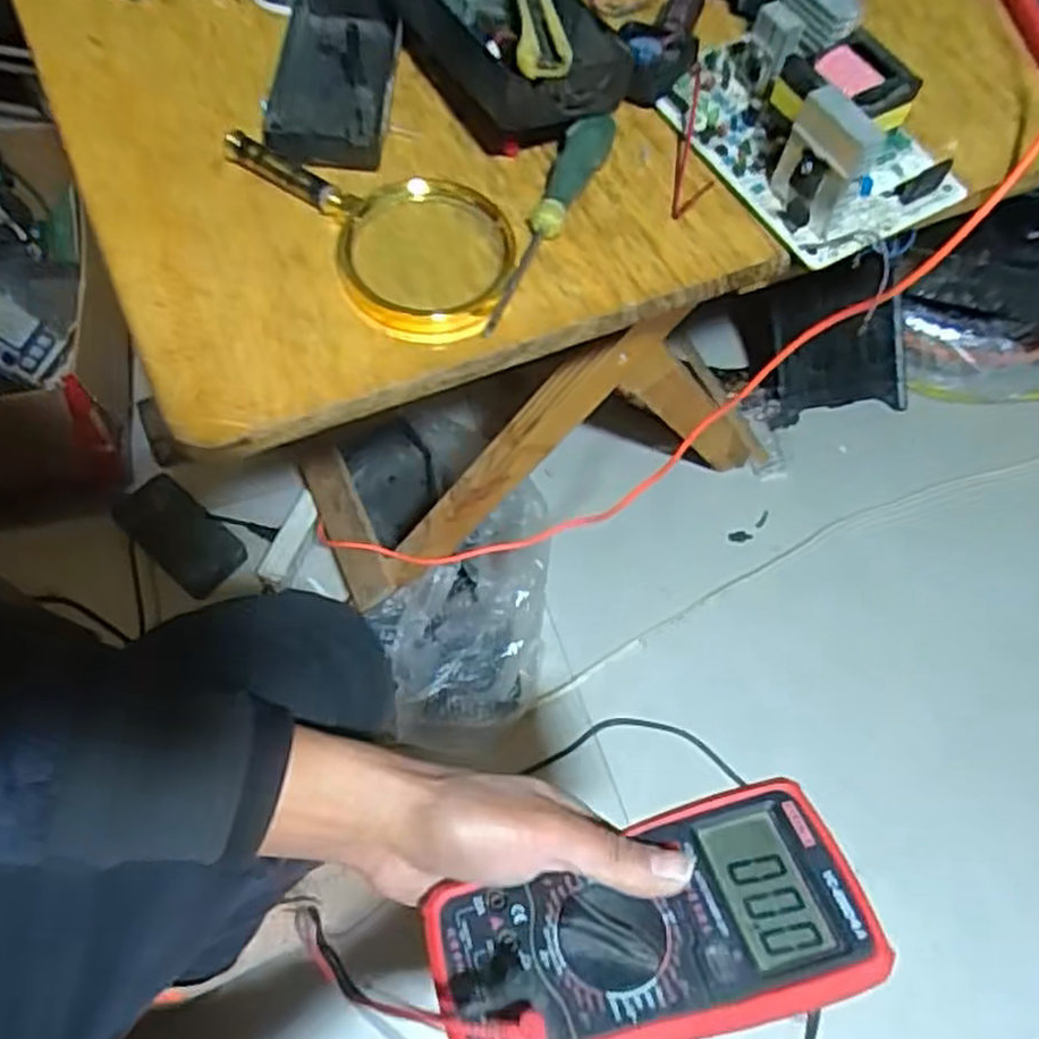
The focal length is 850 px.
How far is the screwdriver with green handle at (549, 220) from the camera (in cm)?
44.8
